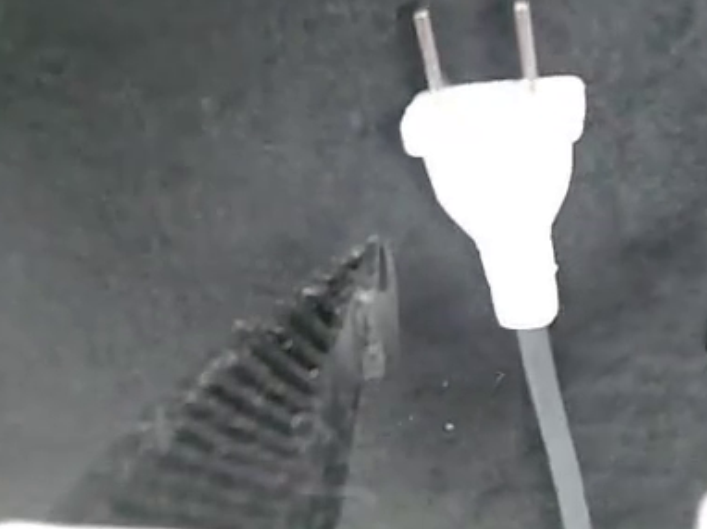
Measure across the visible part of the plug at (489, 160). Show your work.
Real size ≈ 2.4 cm
Edge pixels: (405, 150), (570, 171)
Size in pixels = √((570 − 405)² + (171 − 150)²) = 166 px
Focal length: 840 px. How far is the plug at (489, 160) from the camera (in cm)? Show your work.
Depth = focal length × real size / size in pixels = 840 × 2.4 / 166 = 12.1 cm
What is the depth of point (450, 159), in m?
0.118
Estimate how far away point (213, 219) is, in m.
0.136
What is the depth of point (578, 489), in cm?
15.9
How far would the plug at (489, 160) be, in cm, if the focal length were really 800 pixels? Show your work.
Depth = focal length × real size / size in pixels = 800 × 2.4 / 166 = 11.6 cm
